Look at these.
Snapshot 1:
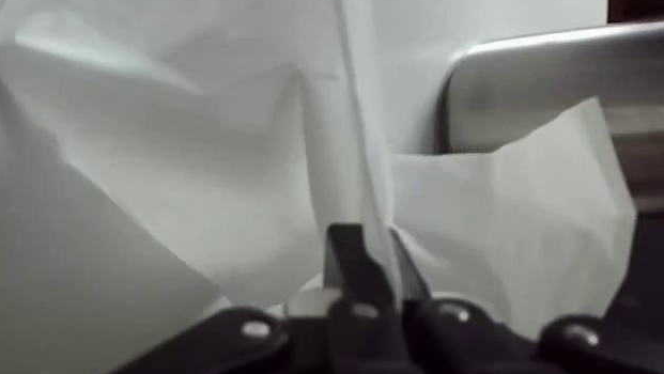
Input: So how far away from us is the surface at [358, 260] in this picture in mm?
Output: 152 millimetres.
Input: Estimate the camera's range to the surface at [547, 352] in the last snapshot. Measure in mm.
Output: 126 millimetres.
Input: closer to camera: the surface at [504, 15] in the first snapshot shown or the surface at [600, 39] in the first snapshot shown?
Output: The surface at [600, 39] in the first snapshot shown.
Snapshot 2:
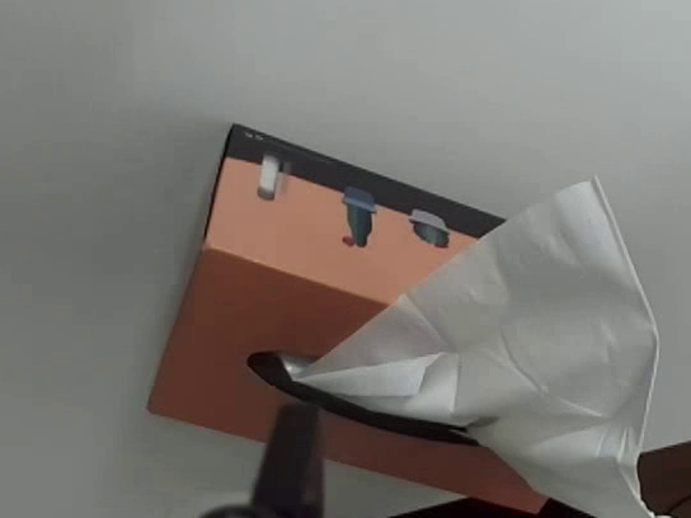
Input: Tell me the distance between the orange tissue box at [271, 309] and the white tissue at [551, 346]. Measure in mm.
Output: 135 millimetres.
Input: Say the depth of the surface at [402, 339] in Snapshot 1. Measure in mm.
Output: 122 millimetres.
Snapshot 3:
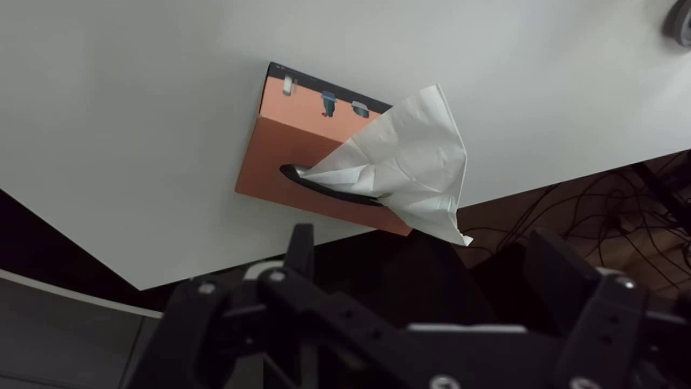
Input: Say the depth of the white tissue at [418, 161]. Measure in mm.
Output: 395 millimetres.
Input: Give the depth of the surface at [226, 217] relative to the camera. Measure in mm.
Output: 673 millimetres.
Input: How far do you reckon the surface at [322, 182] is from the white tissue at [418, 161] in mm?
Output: 108 millimetres.
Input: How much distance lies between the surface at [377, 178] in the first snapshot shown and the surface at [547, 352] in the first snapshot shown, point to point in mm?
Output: 55 millimetres.
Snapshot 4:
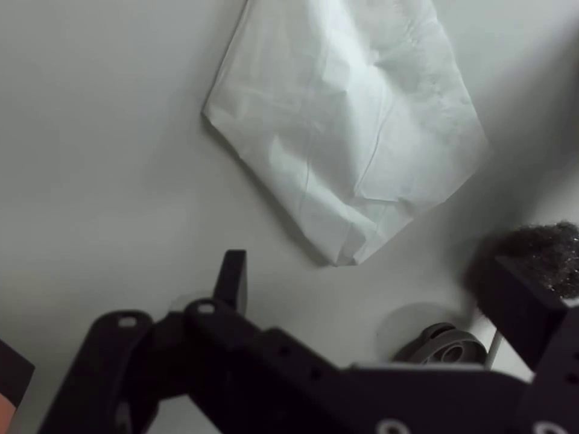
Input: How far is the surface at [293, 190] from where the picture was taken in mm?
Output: 312 millimetres.
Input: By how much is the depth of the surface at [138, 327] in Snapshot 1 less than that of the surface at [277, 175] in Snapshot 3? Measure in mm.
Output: 192 millimetres.
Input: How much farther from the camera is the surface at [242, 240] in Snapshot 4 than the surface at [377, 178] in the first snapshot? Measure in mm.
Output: 152 millimetres.
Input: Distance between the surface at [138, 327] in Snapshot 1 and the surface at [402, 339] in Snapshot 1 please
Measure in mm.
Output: 161 millimetres.
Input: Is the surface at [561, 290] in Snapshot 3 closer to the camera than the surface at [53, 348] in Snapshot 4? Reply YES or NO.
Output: YES.
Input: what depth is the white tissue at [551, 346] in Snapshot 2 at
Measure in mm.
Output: 412 millimetres.
